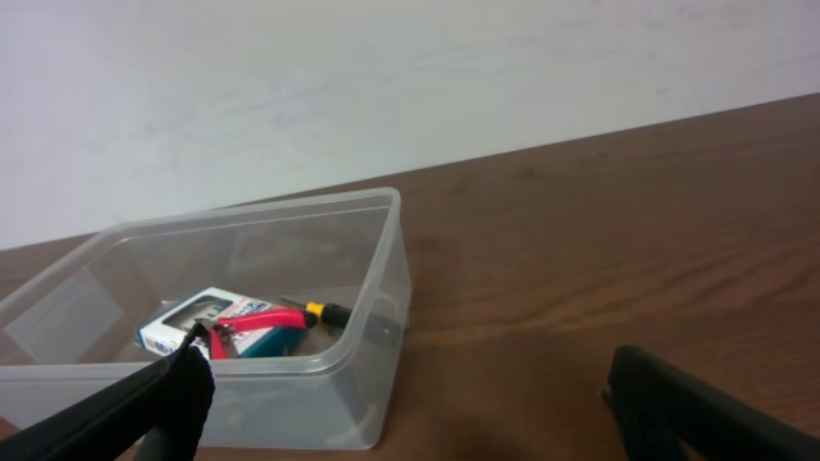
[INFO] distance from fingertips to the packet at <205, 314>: 33.2 cm
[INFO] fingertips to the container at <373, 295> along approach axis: 13.4 cm
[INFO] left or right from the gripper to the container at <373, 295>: Left
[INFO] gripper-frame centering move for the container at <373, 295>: 2.0 cm to the left / 6.6 cm down
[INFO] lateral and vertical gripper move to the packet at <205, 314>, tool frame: 18.1 cm to the left / 15.3 cm down
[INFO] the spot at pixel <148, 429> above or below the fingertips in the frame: Below
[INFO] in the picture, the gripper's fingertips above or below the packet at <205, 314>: Below
